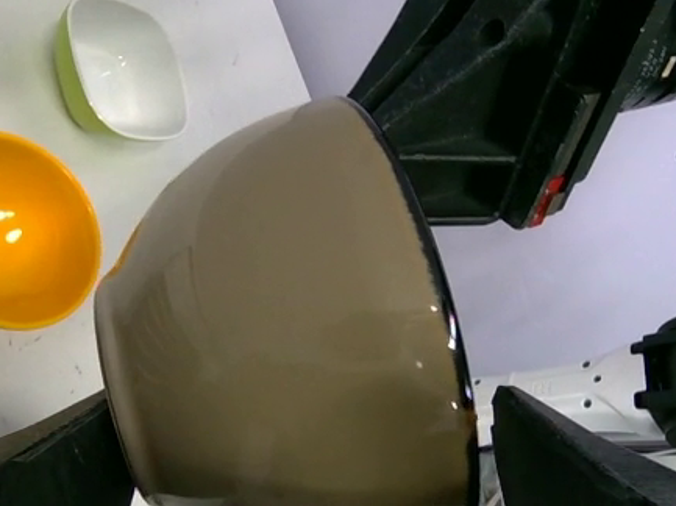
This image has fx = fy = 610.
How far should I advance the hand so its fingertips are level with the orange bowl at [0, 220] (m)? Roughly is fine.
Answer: 0.20 m
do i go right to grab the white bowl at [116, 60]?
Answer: nope
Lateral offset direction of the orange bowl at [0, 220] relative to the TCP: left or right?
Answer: left
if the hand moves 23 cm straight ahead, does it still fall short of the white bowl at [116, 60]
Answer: yep
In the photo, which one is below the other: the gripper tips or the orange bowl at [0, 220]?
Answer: the gripper tips
